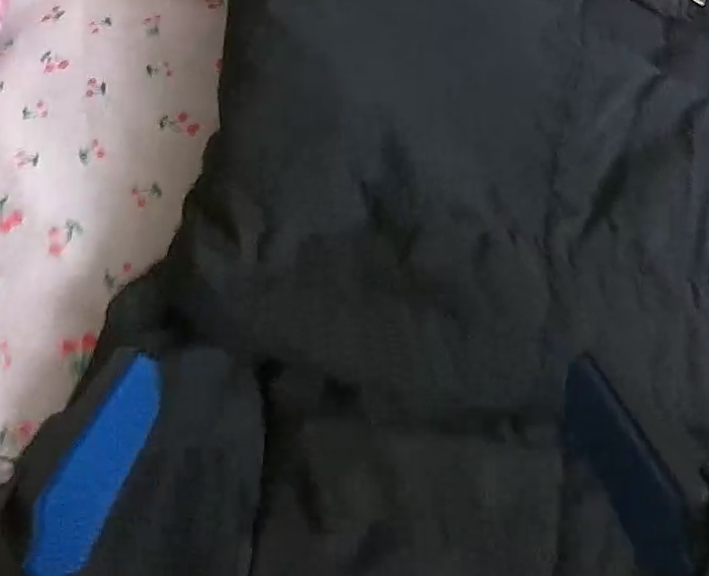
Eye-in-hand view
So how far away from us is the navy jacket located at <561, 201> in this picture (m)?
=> 0.220 m.
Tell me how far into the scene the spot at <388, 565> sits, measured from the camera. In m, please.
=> 0.173 m.
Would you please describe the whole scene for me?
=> A large piece of dark, wrinkled fabric, which may be a garment, fills most of the view. At the left, a pale pink cloth printed with small red cherries shows beside it. Two blue gripper fingertips, one bright and one in shadow, reach in from the lower left and lower right.
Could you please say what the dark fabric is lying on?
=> On the pale cherry-print cloth
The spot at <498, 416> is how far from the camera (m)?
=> 0.195 m.
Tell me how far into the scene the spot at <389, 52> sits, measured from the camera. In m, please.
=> 0.217 m.
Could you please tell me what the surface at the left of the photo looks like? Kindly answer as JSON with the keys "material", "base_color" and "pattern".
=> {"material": "fabric", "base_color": "pale pink", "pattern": "small red cherries with green leaves"}
